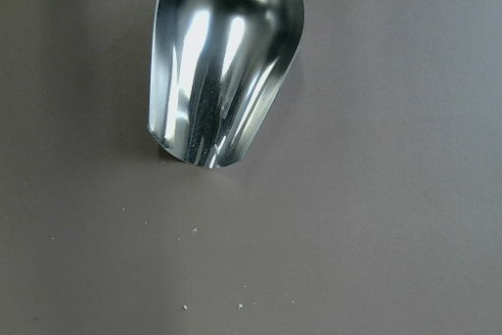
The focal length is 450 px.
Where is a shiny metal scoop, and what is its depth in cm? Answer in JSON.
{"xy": [222, 64], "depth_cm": 30.8}
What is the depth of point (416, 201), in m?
0.33
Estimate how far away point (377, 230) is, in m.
0.33
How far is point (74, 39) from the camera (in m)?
0.33
